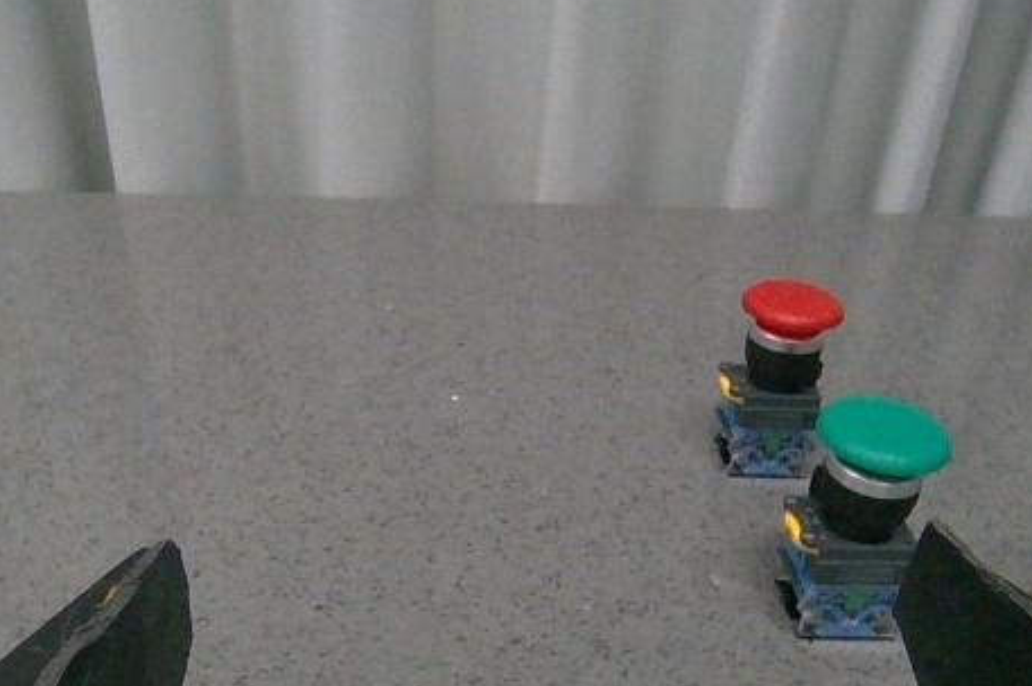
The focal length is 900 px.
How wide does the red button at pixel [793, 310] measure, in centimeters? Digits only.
3.6

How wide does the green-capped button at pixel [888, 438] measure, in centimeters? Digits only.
3.5

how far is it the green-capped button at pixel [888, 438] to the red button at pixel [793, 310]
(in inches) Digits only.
3.4

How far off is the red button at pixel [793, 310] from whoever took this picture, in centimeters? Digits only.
34.1

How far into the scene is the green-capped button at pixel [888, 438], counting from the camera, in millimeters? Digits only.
266

